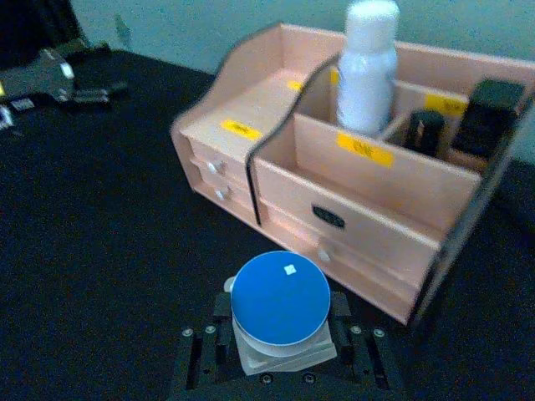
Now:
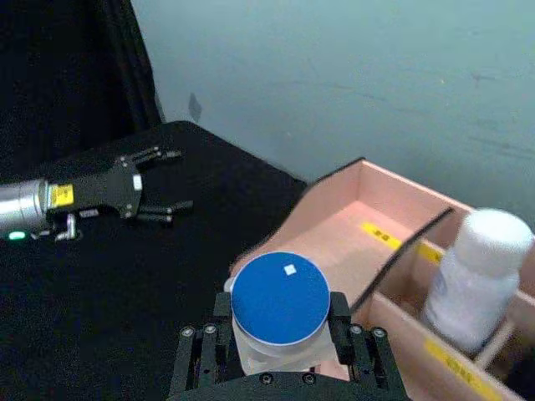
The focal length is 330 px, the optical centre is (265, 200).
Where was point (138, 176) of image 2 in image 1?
[67, 65]
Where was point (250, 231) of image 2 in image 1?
hidden
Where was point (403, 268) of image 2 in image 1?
[320, 96]
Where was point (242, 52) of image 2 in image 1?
out of view
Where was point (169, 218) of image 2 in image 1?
[106, 99]
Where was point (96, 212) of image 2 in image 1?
[30, 103]
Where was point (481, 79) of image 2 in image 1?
out of view
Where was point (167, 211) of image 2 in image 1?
[103, 93]
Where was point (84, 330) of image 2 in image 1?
[44, 222]
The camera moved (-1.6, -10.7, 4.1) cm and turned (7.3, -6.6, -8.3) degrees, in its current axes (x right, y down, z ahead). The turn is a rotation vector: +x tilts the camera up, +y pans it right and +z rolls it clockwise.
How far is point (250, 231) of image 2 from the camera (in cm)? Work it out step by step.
In image 1: hidden, so can't triangulate
Depth ≈ 49.1 cm
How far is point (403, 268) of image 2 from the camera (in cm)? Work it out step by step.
In image 1: (320, 96)
Lens distortion: small
Corrected for the turn = (320, 96) rotated by (-7.3, 6.6, 8.3) degrees = (369, 150)
Parallax in y = 150 − 268 = -118 px
Pixels from centre = 150 − 200 = -50 px
Depth = (focal length × move down − pixels from centre × move ahead) ÷ parallax = (330 × (-10.7) − (-50) × 4.1) ÷ (-118) = (-3531 − (-205)) ÷ (-118) = -3326 ÷ (-118) = 28.2 cm
